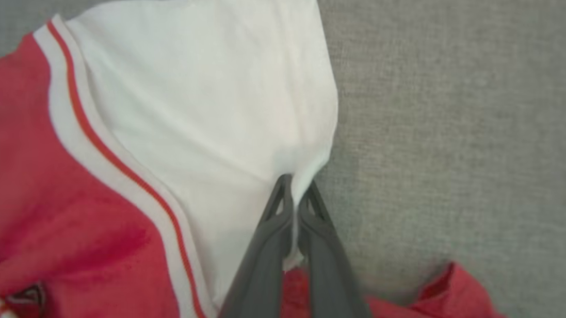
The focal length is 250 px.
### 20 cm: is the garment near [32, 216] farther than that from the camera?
no

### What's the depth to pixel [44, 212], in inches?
4.1 in

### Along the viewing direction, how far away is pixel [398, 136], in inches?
3.7 in

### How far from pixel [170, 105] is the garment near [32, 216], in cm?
7.8 cm

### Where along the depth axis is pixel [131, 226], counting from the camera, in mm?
99 mm

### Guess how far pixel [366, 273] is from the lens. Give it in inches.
3.7 in

